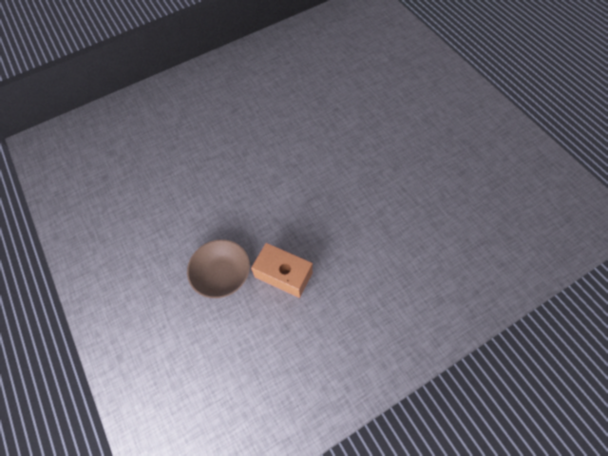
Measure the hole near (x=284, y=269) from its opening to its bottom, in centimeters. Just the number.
3.4
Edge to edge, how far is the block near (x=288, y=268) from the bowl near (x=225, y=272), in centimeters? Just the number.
0.7
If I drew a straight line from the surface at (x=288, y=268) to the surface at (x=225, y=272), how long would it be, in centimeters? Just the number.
13.3
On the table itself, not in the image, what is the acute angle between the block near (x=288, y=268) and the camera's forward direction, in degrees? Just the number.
60
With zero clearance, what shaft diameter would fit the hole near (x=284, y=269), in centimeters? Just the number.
2.4
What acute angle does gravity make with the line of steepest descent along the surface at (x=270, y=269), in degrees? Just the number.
89
